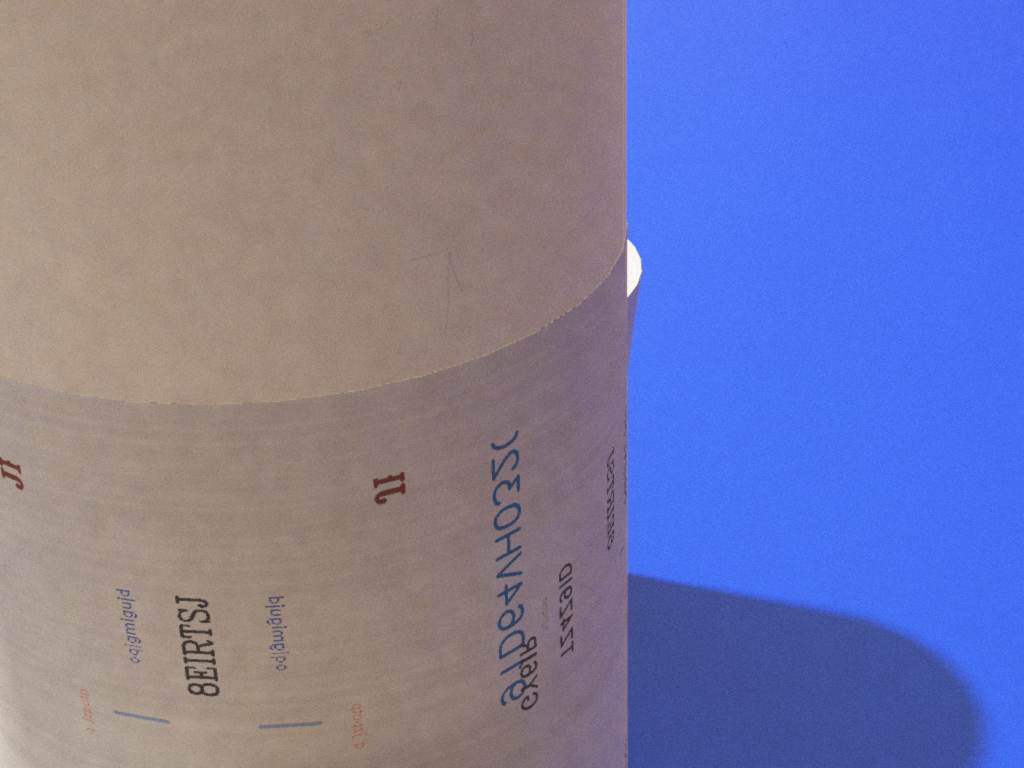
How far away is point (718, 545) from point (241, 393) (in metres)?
0.27

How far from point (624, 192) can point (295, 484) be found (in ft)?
0.18

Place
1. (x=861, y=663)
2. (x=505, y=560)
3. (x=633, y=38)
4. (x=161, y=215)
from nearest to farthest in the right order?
(x=161, y=215), (x=505, y=560), (x=861, y=663), (x=633, y=38)

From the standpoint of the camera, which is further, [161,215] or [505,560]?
[505,560]

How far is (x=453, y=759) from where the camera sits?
230 millimetres

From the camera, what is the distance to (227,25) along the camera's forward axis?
0.18m

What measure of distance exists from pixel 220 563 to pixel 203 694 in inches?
0.72

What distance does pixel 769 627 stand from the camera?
0.42 meters

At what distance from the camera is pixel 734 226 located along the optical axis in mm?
608

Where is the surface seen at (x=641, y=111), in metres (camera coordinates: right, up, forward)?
(0.047, 0.098, 0.697)

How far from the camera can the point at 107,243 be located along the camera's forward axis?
0.19 metres

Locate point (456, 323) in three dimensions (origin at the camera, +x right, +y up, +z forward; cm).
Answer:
(-0.6, 0.6, 20.4)

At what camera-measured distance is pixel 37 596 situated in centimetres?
22.1

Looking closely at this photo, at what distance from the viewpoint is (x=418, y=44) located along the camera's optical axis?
188mm

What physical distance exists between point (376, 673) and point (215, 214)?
0.06 metres

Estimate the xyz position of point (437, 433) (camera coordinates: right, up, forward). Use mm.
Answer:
(-8, -5, 209)

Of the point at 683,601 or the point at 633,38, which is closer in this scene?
the point at 683,601

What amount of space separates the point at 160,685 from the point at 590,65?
0.08 m

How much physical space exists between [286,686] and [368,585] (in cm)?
1.6

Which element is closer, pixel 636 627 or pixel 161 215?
pixel 161 215

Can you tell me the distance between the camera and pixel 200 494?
8.10 inches

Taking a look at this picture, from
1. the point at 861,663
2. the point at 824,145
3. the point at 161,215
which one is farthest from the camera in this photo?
the point at 824,145

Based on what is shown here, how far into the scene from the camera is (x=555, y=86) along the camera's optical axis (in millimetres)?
202
